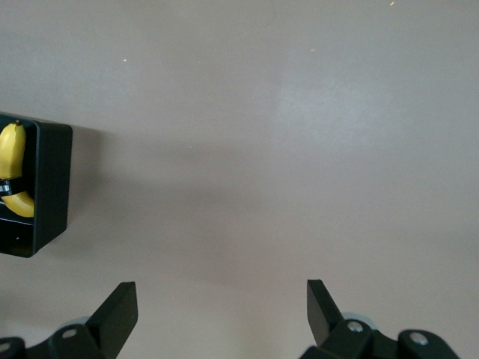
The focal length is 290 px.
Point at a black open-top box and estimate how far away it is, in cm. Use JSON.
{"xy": [47, 158], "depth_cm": 49.0}
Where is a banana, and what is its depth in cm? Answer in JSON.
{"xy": [20, 203], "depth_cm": 53.6}
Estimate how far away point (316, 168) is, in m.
0.545
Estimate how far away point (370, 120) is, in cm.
52.2
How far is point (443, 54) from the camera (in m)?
0.493
